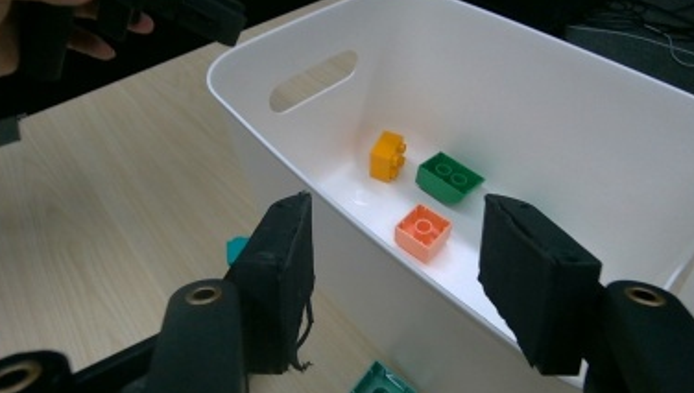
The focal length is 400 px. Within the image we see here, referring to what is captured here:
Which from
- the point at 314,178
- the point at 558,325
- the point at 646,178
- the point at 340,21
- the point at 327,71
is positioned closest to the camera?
the point at 558,325

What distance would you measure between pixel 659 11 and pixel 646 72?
56.9 centimetres

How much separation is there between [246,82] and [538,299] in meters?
0.229

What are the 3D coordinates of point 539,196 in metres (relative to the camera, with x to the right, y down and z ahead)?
(0.150, 0.000, 0.306)

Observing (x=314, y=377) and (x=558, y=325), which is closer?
(x=558, y=325)

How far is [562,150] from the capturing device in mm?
273

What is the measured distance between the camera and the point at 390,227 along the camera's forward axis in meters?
0.330

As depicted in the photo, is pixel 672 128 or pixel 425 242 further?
pixel 425 242

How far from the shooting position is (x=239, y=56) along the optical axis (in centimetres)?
24.4

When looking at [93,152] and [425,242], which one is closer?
[425,242]

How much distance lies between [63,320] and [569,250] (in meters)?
0.341

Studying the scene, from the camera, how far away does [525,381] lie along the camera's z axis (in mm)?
135

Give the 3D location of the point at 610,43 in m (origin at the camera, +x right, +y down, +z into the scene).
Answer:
(1.144, -0.666, 1.686)

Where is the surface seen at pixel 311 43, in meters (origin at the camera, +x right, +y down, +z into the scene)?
(-0.025, -0.106, 0.278)

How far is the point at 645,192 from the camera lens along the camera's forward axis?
0.237 m

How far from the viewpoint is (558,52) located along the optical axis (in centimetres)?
24.1

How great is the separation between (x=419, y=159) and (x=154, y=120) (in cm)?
28.6

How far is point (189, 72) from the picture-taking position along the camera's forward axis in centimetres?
49.3

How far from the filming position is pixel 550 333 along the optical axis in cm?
7.0

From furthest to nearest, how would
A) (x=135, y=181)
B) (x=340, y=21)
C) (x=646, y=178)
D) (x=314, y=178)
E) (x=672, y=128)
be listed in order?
(x=135, y=181), (x=314, y=178), (x=340, y=21), (x=646, y=178), (x=672, y=128)

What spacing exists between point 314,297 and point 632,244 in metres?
0.219

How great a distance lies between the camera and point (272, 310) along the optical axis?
0.071 m

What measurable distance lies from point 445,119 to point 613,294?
0.288 m
